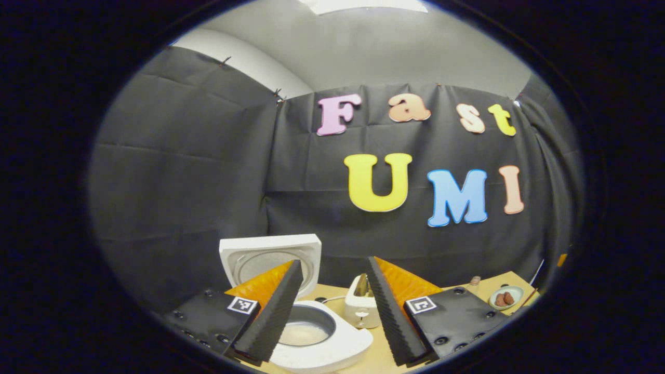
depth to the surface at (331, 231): 86 centimeters
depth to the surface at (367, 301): 41 centimeters
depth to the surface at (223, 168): 74 centimeters
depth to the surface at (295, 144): 103 centimeters
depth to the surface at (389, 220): 79 centimeters
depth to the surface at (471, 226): 63 centimeters
